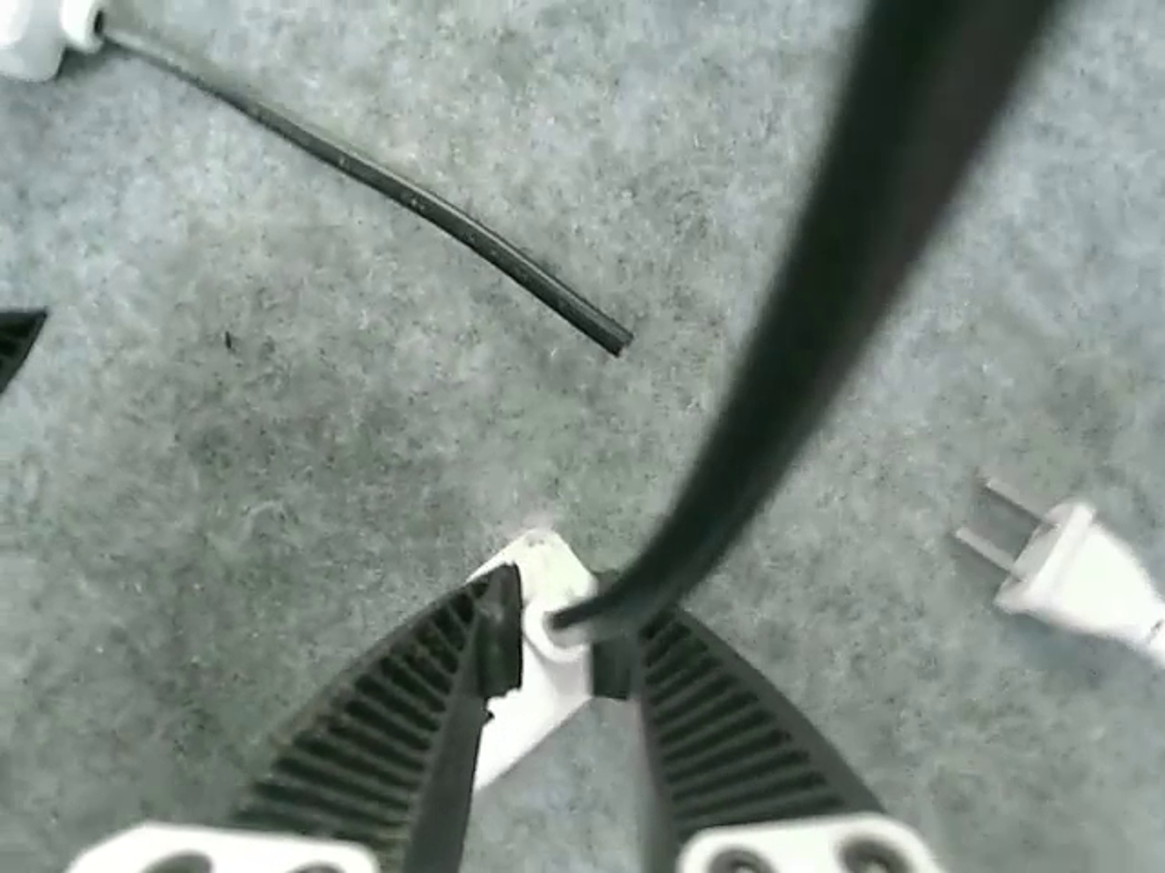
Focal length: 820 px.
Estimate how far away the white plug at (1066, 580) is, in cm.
15.5
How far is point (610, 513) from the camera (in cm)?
15.6
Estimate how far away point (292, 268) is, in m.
0.154
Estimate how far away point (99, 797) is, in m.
0.149
